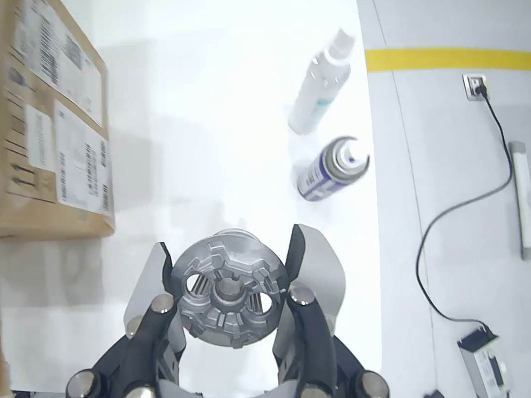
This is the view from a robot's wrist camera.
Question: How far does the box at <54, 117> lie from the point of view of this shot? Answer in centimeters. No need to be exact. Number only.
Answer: 21

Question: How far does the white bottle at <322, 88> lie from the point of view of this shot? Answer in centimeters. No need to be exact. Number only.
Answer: 22

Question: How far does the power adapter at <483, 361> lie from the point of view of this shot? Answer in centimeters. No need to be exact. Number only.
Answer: 77

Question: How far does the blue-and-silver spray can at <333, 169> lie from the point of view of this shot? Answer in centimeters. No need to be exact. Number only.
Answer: 22

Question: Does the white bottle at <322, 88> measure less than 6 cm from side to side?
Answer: yep

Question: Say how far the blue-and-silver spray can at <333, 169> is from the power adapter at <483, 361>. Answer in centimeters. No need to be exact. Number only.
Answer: 109

